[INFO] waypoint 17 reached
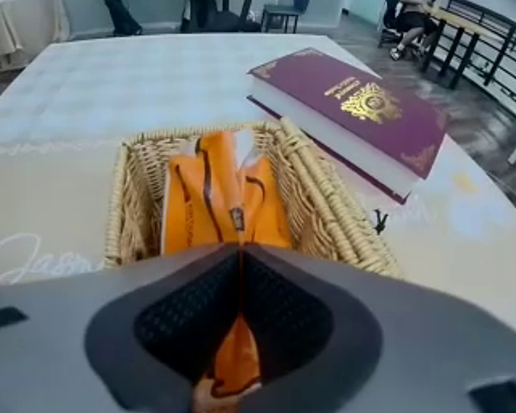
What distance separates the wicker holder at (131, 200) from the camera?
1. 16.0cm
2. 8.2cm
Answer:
1. 16.0cm
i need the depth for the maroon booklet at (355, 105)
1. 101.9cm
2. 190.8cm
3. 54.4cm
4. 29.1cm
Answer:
4. 29.1cm
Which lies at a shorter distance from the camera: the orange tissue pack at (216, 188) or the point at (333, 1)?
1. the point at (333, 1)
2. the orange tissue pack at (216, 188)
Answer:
2. the orange tissue pack at (216, 188)
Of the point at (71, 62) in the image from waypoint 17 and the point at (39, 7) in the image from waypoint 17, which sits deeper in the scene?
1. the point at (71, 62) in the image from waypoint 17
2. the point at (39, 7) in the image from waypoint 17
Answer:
2. the point at (39, 7) in the image from waypoint 17
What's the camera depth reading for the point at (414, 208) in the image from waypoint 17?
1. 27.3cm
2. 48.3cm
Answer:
1. 27.3cm
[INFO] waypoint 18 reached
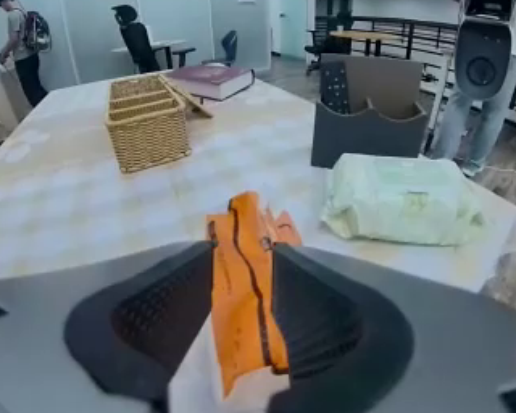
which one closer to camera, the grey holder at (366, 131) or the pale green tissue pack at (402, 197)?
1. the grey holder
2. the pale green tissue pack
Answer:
2. the pale green tissue pack
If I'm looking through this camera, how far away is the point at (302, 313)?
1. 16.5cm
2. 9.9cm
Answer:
2. 9.9cm
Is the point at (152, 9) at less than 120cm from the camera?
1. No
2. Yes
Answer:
1. No
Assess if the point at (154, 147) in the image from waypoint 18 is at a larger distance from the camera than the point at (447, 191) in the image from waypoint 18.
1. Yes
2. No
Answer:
1. Yes
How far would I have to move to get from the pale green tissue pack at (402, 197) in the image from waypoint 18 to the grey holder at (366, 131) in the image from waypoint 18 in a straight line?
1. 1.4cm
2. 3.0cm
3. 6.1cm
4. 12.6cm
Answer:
4. 12.6cm
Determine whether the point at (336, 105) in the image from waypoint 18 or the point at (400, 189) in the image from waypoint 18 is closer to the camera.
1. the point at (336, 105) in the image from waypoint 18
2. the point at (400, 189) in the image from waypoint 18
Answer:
2. the point at (400, 189) in the image from waypoint 18
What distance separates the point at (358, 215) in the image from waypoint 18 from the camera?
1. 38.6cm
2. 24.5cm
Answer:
2. 24.5cm
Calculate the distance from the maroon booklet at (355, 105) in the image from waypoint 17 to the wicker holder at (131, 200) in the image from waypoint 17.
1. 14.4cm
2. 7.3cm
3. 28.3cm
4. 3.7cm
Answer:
3. 28.3cm
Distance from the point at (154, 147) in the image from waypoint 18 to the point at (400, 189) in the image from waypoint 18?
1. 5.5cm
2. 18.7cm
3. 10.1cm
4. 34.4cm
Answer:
4. 34.4cm
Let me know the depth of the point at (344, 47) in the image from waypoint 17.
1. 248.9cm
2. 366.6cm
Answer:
1. 248.9cm
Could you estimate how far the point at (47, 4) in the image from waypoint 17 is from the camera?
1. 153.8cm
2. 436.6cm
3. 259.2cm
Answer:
1. 153.8cm
